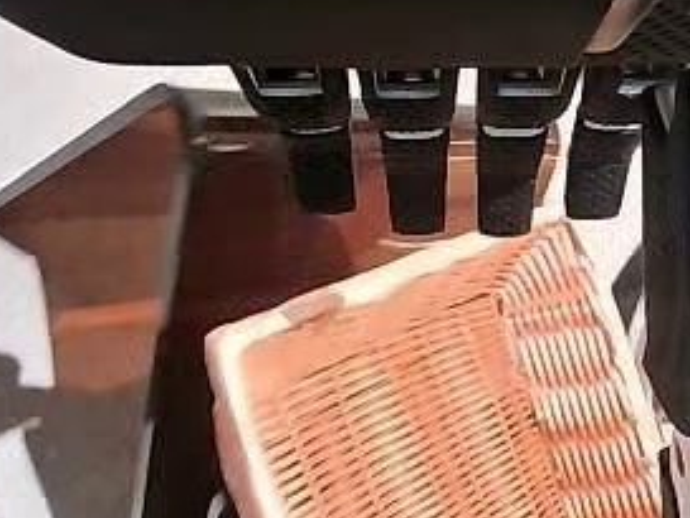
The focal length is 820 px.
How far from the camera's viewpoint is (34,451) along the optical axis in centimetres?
65.0

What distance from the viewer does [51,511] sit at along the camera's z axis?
0.650 meters

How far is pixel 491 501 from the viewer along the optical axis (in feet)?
1.571

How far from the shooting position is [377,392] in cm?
45.2

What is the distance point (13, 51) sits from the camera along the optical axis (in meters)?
0.710

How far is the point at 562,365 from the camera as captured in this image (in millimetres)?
497

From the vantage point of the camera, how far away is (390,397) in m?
0.455

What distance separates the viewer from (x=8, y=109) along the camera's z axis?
2.280 feet

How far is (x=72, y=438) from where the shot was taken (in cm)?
66.5
